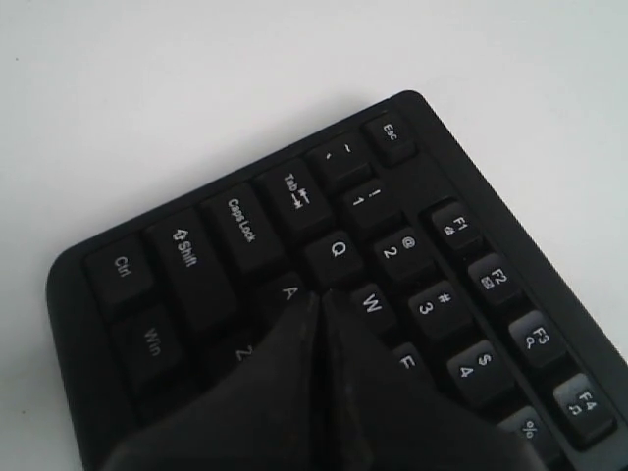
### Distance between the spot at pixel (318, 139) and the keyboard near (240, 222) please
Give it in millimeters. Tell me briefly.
approx 40 mm

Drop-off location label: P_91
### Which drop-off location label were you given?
The drop-off location label is P_91.

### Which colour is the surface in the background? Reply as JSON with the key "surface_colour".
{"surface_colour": "white"}

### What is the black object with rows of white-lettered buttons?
A computer keyboard

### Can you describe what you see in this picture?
Part of a black keyboard lies at an angle on a white surface, with a dark, blurry shape at the bottom edge of the view.

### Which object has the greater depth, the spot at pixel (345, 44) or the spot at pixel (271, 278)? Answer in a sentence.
It would be the spot at pixel (345, 44).

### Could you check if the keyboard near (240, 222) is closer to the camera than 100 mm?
Nope

